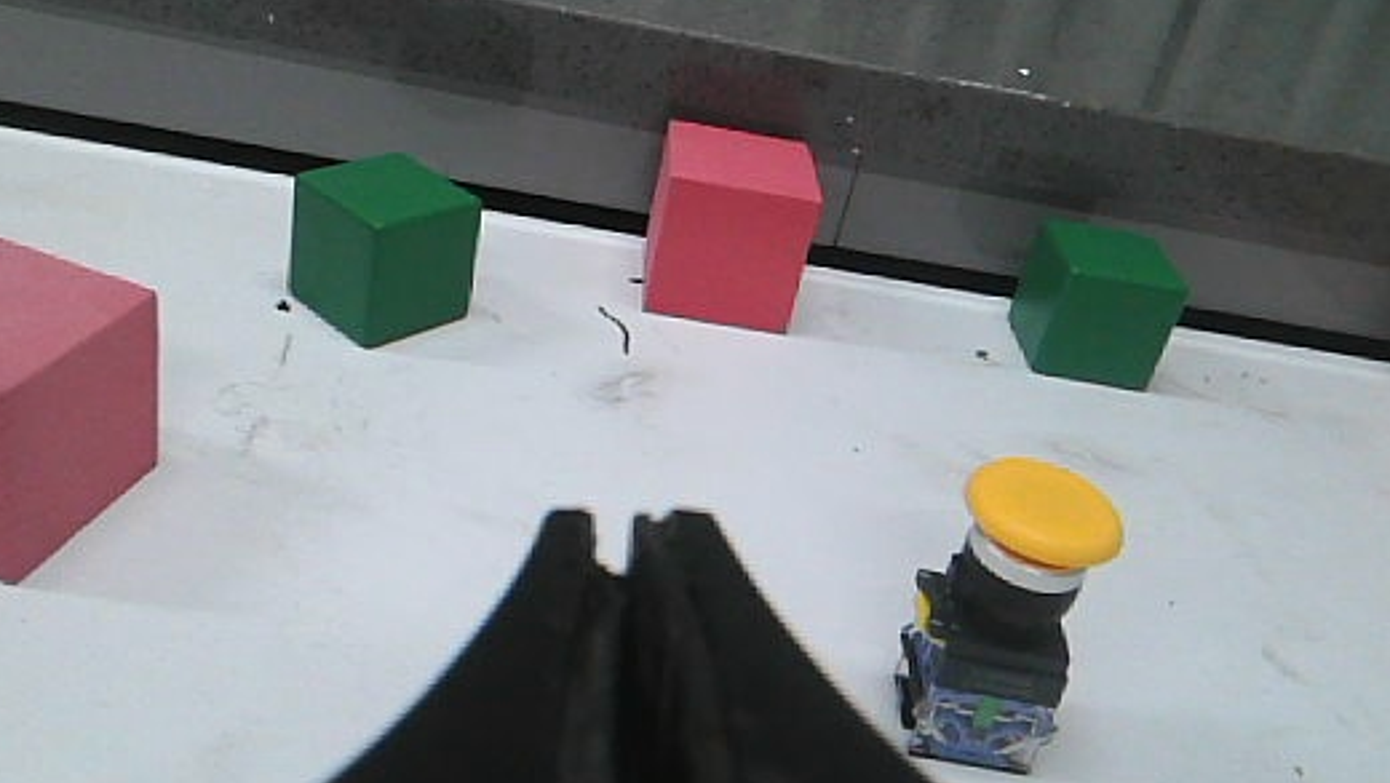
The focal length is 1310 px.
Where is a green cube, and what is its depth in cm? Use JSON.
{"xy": [383, 231], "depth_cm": 44.0}
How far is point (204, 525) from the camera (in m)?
0.366
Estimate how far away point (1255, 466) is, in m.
0.502
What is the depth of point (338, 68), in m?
0.552
